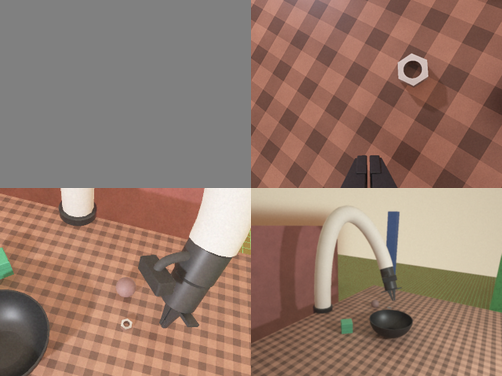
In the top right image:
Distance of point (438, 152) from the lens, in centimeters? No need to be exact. 12 cm
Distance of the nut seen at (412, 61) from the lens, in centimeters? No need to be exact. 13 cm
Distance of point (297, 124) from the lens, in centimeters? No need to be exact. 15 cm
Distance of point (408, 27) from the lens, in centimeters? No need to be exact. 14 cm
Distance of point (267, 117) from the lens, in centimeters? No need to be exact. 15 cm
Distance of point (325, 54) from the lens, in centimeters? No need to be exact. 15 cm
